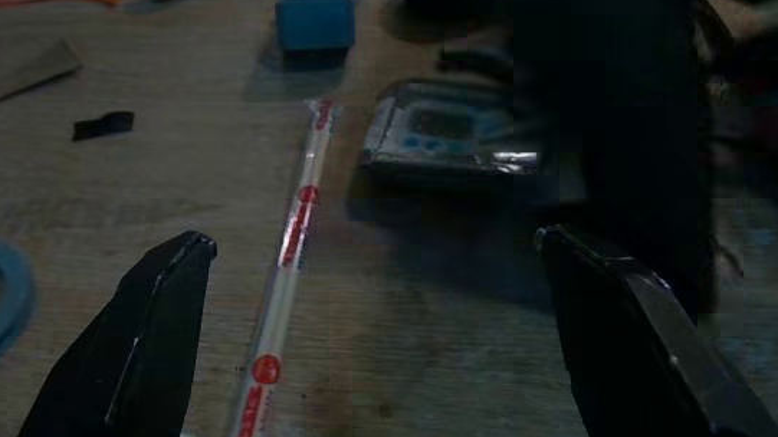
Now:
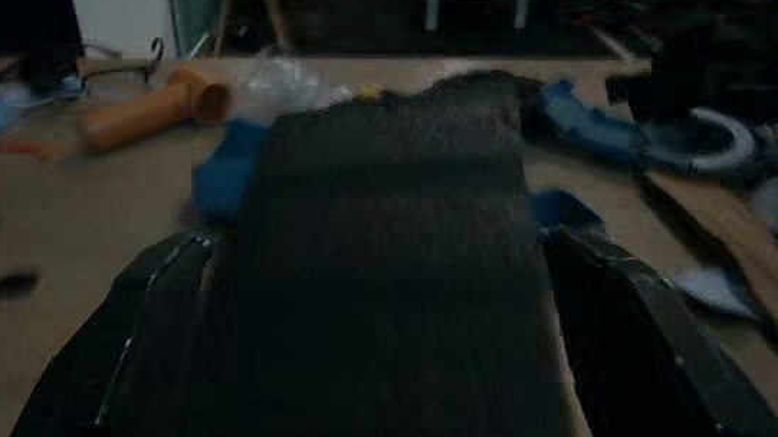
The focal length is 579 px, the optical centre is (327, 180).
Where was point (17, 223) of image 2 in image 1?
[101, 66]
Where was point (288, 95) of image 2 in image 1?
out of view
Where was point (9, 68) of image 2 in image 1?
out of view
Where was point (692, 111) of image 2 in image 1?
out of view
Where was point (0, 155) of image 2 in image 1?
[66, 2]
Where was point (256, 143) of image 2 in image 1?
out of view
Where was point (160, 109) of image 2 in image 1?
out of view
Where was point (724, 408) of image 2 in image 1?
on the gripper
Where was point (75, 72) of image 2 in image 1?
out of view
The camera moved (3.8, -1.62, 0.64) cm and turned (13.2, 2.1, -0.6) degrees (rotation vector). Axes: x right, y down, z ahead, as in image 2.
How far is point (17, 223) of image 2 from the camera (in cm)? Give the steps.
Same point in image 1: (101, 66)
Lens distortion: small
Corrected for the turn = (101, 66) rotated by (-13.2, -2.1, 0.6) degrees = (81, 198)
Parallax in x = 81 - 17 = 64 px
Pixels from centre = 81 - 327 = -246 px
Depth = (focal length * move right - pixels from centre * move ahead) / parallax = (579 * 3.8 - (-246) * 0.64) / 64 = (2200.2 - (-157.44)) / 64 = 2357.64 / 64 = 36.8 cm
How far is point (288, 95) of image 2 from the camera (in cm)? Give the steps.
Same point in image 1: out of view, so can't triangulate
Estimated depth: about 45.7 cm
